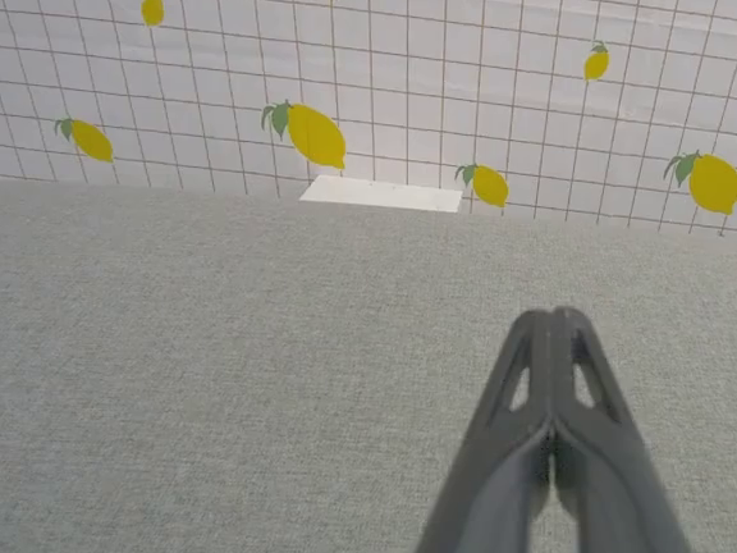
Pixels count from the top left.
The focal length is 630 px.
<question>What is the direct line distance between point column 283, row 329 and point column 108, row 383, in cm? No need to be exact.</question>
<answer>About 7 centimeters</answer>
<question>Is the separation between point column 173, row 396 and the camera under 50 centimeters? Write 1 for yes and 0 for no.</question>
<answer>1</answer>
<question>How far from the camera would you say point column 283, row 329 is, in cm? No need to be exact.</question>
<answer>About 32 centimeters</answer>
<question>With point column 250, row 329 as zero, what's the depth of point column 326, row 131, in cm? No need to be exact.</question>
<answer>About 62 centimeters</answer>
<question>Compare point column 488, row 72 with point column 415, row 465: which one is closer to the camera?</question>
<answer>Point column 415, row 465</answer>
